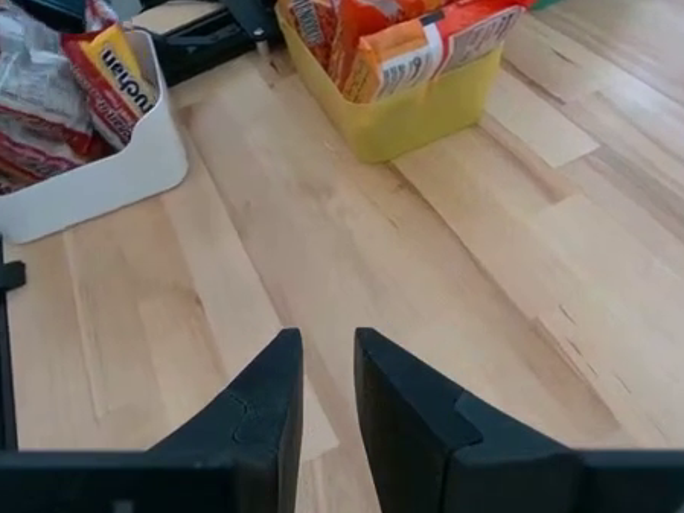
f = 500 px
Prompt: Tell me if point (139, 399) is farther away than point (116, 119). True or false?
Response: false

Prompt: Estimate depth: point (645, 184). Measure in m.
Response: 0.364

Prompt: Is it more than 0.76 m from the camera to point (447, 302)? True or false?
Response: false

